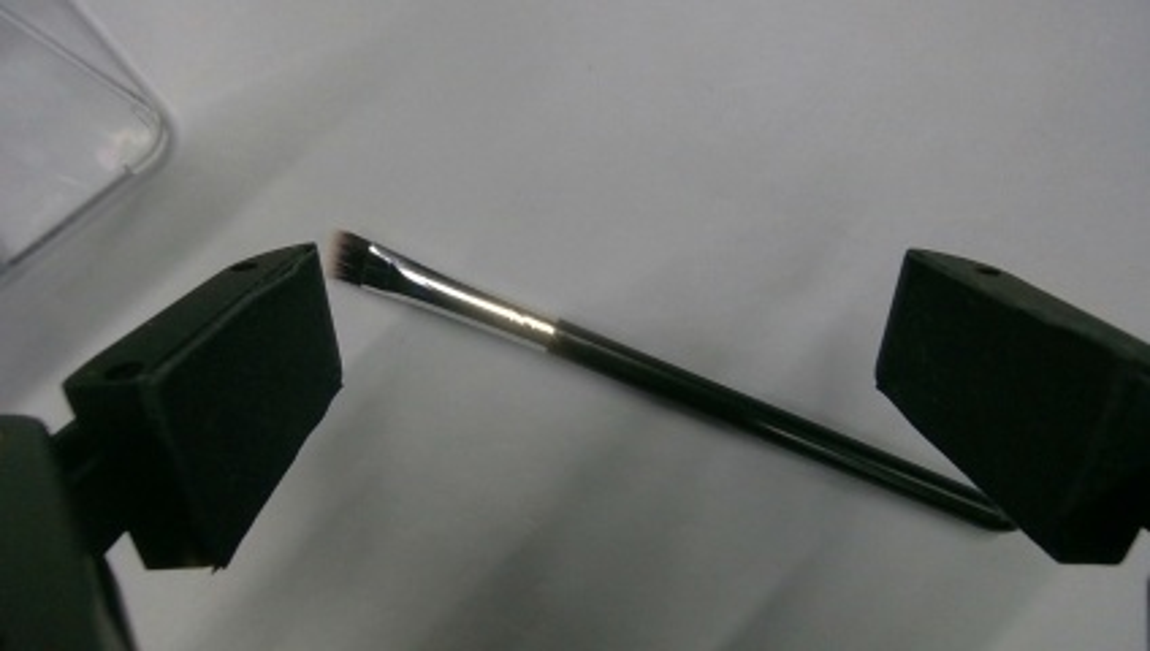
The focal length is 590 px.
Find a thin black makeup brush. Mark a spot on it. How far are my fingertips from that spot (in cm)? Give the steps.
Where the fingertips would meet: pixel (601, 300), depth ≈ 10.8 cm
Thin black makeup brush: pixel (638, 372), depth ≈ 12.1 cm
Ahead = object depth − fingertip depth = 12.1 − 10.8 = 1.3 cm
Right of the fingertips ≈ 0.8 cm
Down from the fingertips ≈ 1.4 cm
Distance = √(ahead² + right² + down²) = √(1.3² + 0.8² + 1.4²) = 2.1 cm
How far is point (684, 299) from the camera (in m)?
0.125
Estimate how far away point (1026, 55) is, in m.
0.132
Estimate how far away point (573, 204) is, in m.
0.126
